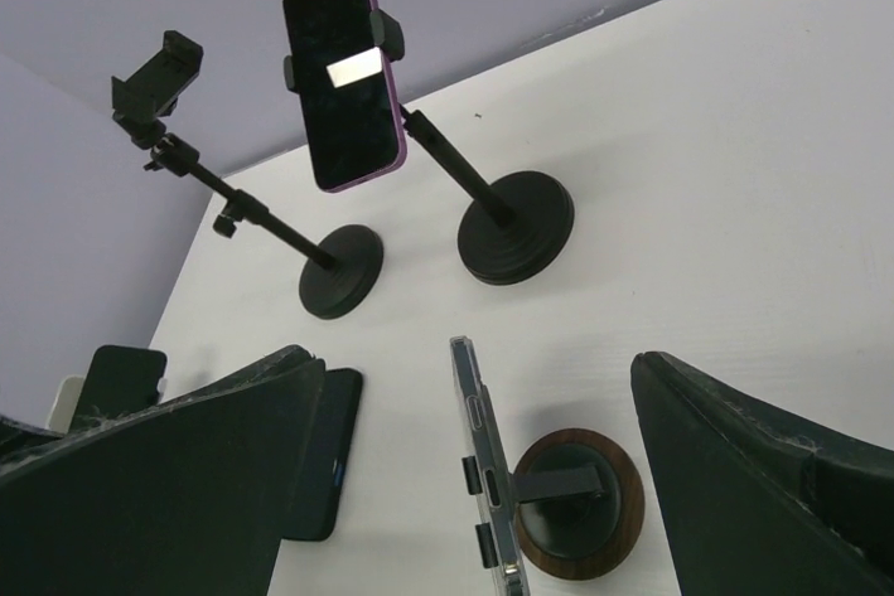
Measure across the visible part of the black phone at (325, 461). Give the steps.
Physical span ≈ 14.7 cm
Edge pixels: (306, 539), (348, 370)
Span in pixels = √((348 - 306)² + (539 - 370)²) = 174 px
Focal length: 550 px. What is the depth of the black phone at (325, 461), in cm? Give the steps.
Depth = focal length · physical span / span in pixels = 550 · 14.7 / 174 = 46.5 cm
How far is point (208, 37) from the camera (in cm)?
65.6
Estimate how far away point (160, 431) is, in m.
0.083
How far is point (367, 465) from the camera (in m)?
0.460
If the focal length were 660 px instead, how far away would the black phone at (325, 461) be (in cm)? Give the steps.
Depth = focal length · physical span / span in pixels = 660 · 14.7 / 174 = 55.8 cm
